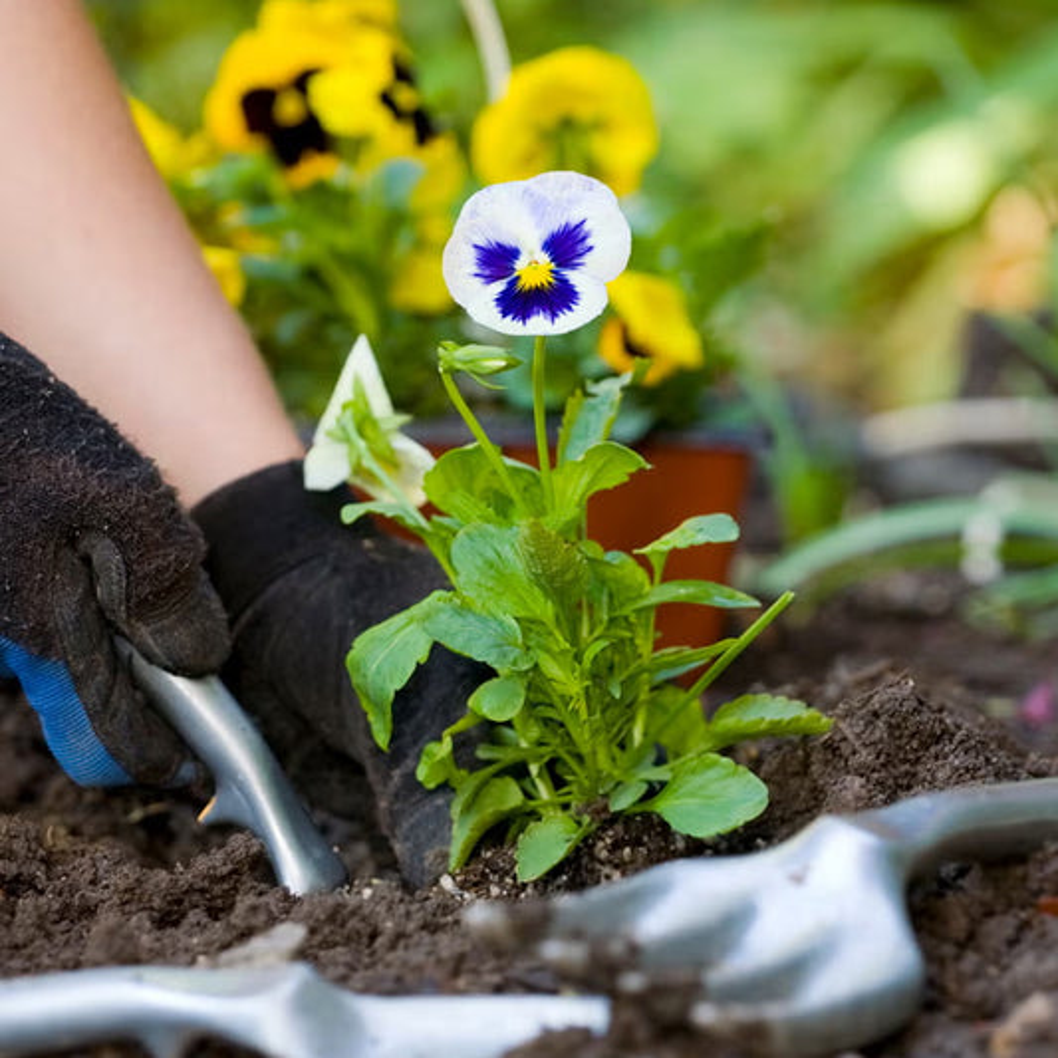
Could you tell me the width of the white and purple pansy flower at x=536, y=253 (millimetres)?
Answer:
56 mm
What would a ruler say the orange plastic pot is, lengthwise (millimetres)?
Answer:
144 mm
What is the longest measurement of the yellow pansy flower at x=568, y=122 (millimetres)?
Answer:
74 mm
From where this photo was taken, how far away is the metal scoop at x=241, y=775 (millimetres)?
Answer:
741 mm
